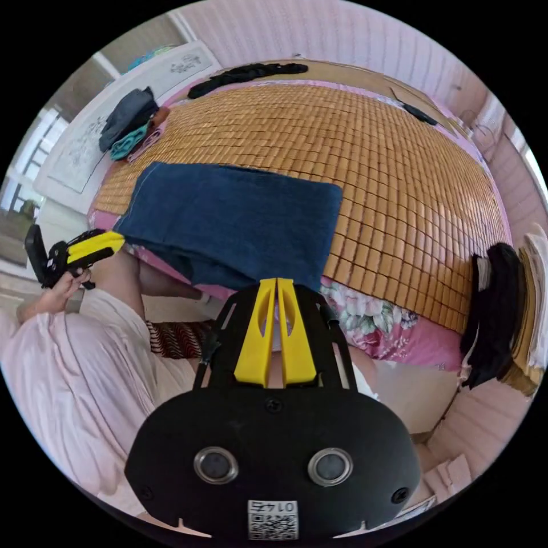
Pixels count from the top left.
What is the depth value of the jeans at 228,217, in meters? From the viewpoint of this photo, the jeans at 228,217 is 0.301 m away.
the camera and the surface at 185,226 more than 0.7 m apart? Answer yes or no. No
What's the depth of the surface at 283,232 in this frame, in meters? The surface at 283,232 is at a depth of 0.277 m.
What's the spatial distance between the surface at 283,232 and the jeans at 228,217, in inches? The 3D distance between the surface at 283,232 and the jeans at 228,217 comes to 4.7 in.
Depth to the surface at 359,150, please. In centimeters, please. The estimated depth of the surface at 359,150 from the camera is 30.5 cm.
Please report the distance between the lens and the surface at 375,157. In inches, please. The surface at 375,157 has a depth from the camera of 11.5 in.
